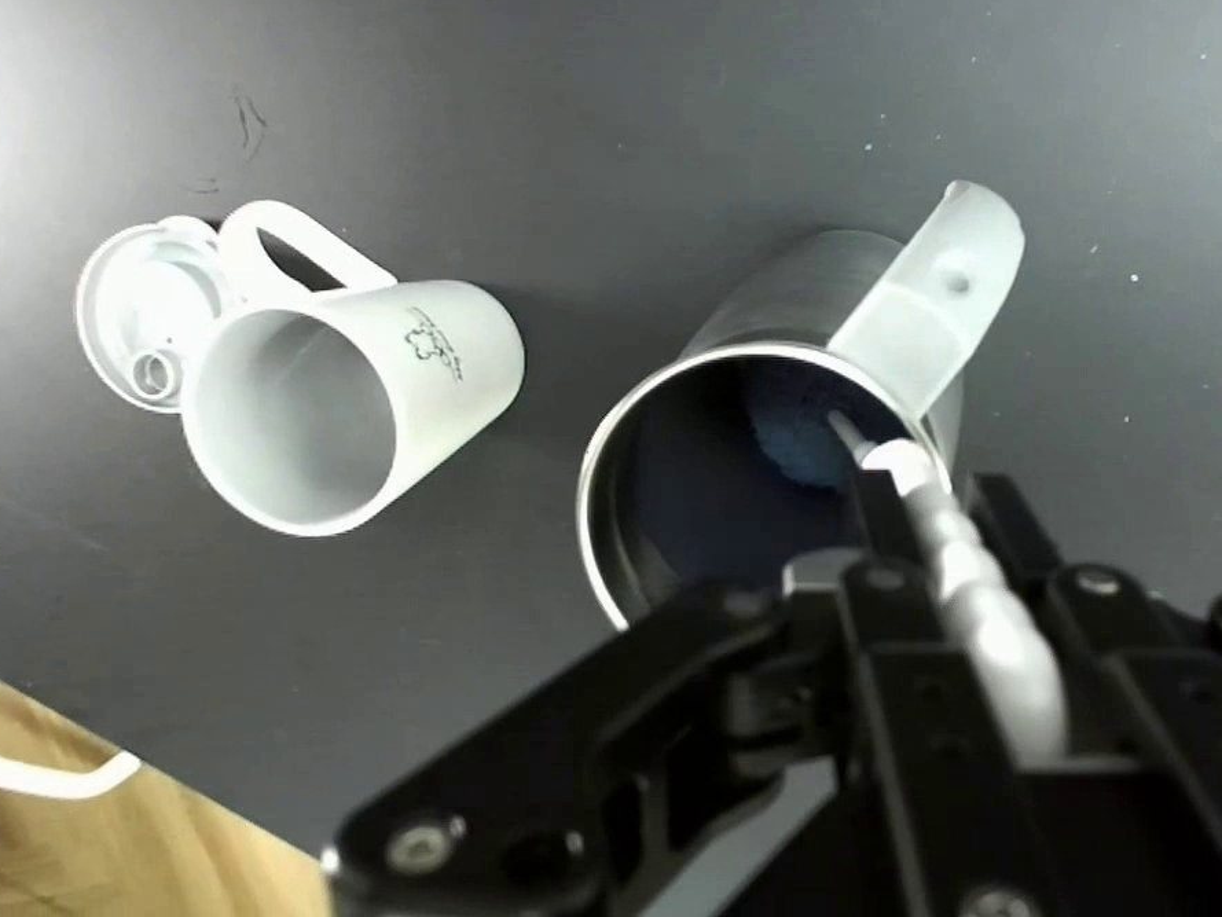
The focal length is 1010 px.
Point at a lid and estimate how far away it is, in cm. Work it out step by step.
Position in the image: (153, 286)
Edges: (106, 384), (198, 220)
Span in pixels = √((198 - 106)² + (384 - 220)²) = 188 px
True span ≈ 9.2 cm
Distance from the camera = focal length × true span / span in pixels = 1010 × 9.2 / 188 = 49.4 cm
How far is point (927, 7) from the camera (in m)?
0.40
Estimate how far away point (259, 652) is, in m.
0.54
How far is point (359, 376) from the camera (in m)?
0.45
